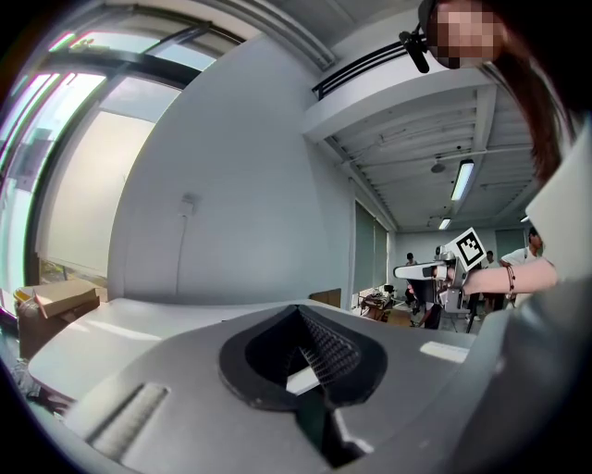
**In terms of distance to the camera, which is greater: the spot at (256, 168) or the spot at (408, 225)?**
The farther one is the spot at (408, 225).

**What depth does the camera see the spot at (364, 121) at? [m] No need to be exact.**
I'd estimate 1.3 m.

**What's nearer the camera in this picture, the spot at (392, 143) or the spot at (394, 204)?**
That would be the spot at (392, 143).

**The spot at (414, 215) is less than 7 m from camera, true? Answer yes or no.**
Yes

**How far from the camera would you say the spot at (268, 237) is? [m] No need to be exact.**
It's roughly 1.0 m from the lens.

